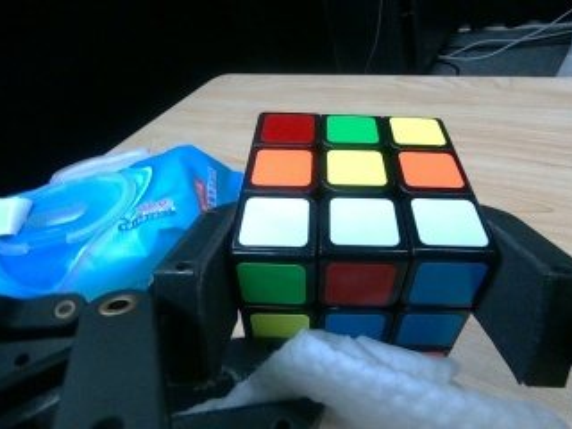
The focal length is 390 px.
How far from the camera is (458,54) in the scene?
5.769ft

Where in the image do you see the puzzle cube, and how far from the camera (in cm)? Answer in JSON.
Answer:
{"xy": [365, 233], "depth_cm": 7.4}

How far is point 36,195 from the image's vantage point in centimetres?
31.2

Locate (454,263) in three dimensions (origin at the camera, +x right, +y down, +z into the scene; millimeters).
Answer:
(33, 10, 74)

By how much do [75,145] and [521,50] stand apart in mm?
1758

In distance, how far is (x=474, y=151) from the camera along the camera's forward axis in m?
0.307

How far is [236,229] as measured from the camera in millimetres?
77

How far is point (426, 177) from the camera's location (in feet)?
0.278

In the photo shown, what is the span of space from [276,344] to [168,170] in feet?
0.746

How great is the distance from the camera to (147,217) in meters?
0.254

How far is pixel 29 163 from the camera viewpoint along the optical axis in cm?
76.5

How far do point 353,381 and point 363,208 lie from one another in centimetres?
4.3

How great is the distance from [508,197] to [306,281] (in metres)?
0.237

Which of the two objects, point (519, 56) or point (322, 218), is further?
point (519, 56)

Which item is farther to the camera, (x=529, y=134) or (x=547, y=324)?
(x=529, y=134)

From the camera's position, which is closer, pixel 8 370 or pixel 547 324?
pixel 547 324

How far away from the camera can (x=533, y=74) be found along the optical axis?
1.456 metres

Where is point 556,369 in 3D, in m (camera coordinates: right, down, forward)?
(0.050, 0.029, 0.068)
